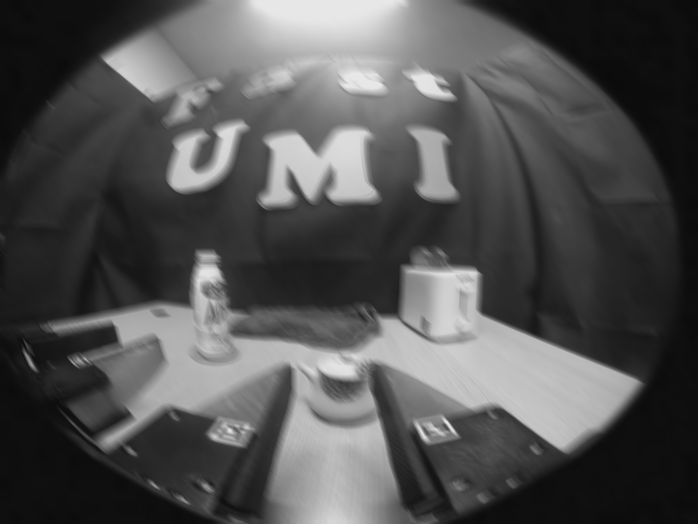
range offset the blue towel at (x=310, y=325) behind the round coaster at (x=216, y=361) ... 187 mm
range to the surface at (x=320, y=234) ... 682 mm
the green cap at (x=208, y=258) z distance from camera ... 325 mm
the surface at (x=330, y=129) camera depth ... 700 mm
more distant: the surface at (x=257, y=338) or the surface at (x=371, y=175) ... The surface at (x=371, y=175)
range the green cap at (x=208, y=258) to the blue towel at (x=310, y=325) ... 277 mm
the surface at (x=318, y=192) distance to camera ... 682 mm
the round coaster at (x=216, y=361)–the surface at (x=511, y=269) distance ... 835 mm
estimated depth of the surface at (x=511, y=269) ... 625 mm
